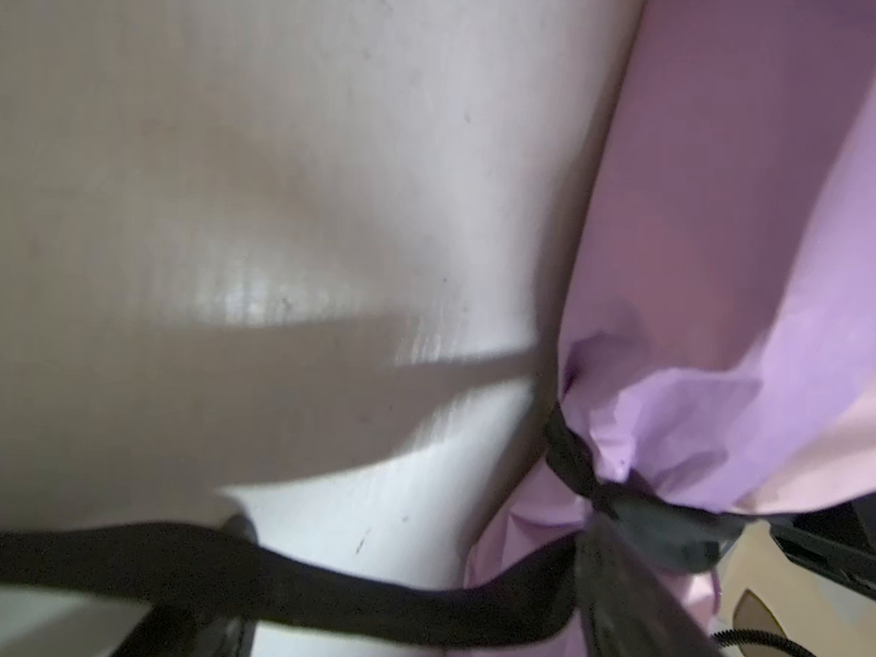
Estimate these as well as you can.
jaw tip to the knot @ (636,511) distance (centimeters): 5.7
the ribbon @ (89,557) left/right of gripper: left
